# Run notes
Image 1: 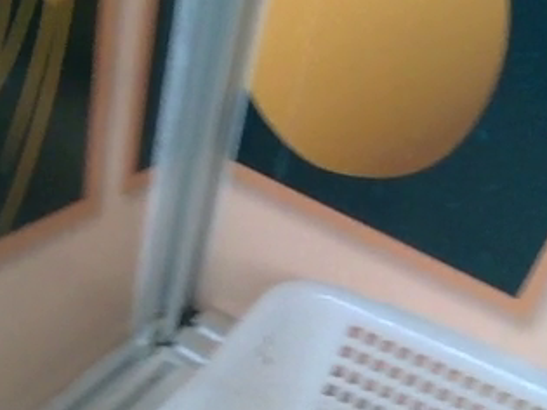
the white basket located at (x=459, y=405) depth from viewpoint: 389 mm
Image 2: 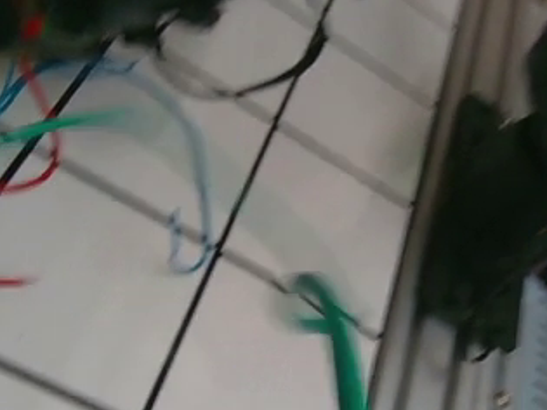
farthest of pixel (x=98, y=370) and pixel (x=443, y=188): pixel (x=443, y=188)
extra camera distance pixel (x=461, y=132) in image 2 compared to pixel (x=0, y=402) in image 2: 215 mm
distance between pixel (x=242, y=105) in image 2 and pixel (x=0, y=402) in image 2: 214 mm
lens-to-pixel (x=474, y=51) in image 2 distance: 555 mm
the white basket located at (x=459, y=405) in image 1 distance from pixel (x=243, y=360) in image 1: 137 mm
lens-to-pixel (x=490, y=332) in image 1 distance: 441 mm
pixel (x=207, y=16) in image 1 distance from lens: 428 mm
